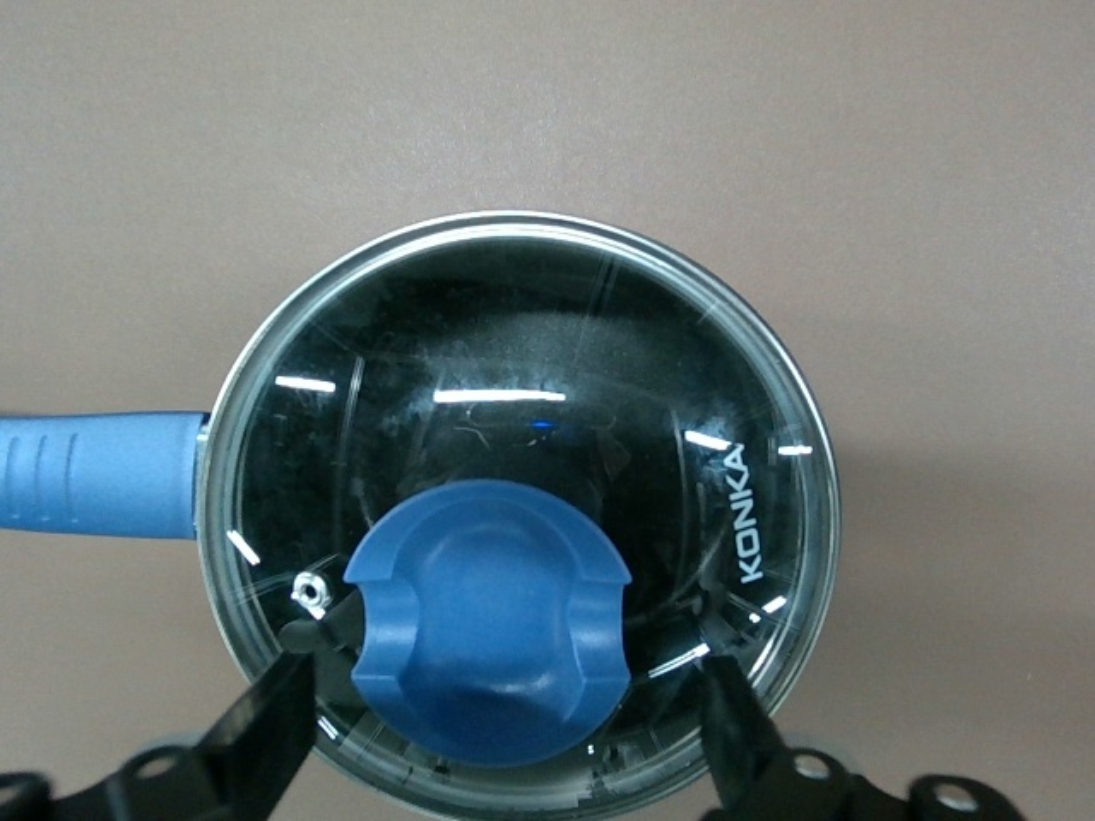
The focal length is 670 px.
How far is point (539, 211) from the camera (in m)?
0.25
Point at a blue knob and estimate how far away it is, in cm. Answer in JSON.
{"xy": [488, 608], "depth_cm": 13.5}
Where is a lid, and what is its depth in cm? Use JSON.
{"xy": [565, 377], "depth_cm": 17.0}
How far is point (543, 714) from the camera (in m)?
0.13
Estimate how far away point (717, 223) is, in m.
0.24
